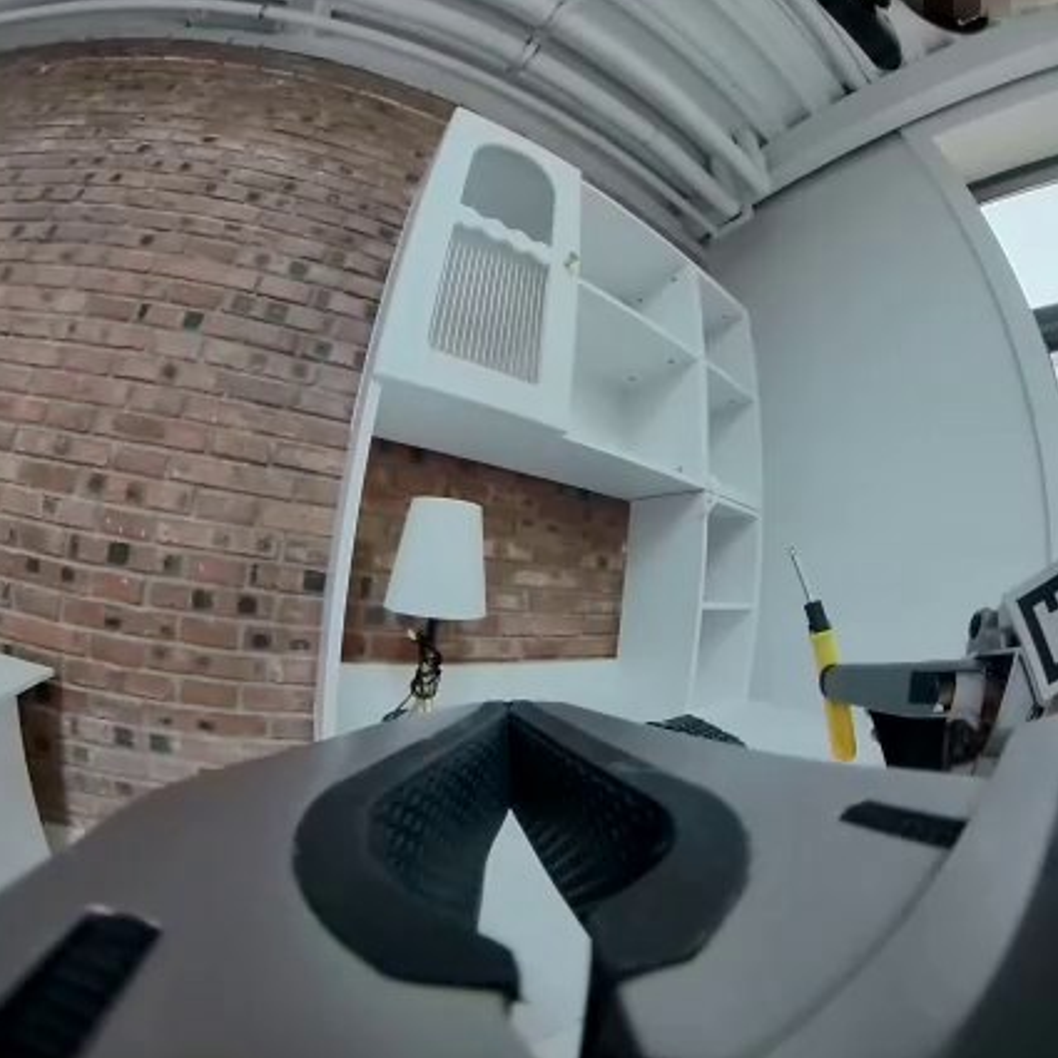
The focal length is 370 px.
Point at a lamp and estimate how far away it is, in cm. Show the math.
Position in the image: (439, 573)
Edge pixels: (387, 608), (484, 608)
Size in pixels = 484 - 387 = 97 px
Actual size: about 14.1 cm
Depth = focal length * actual size / size in pixels = 370 * 14.1 / 97 = 53.8 cm
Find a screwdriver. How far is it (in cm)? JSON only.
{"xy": [827, 653], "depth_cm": 20.9}
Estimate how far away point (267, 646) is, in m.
0.627
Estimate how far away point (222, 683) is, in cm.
58.0
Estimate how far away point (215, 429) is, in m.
0.598
